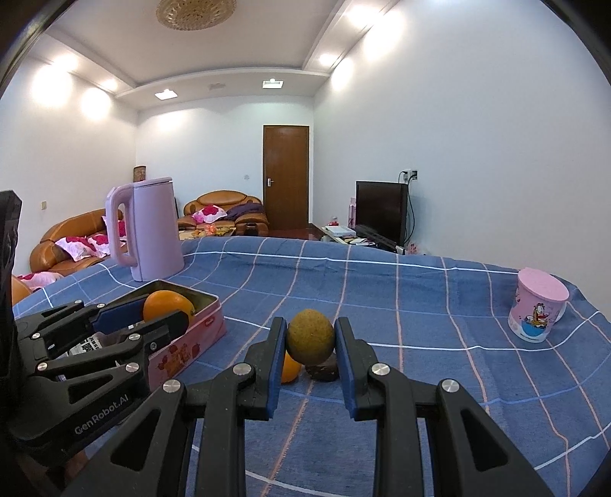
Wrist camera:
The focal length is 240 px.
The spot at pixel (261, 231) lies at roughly 10.9 feet from the camera.
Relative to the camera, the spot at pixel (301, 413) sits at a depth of 0.6 feet.
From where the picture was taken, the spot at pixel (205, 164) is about 12.2 feet away.
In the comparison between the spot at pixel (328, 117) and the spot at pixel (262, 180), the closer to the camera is the spot at pixel (328, 117).
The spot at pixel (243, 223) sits 10.6 feet from the camera.
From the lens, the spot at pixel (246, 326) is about 1.0 feet away.
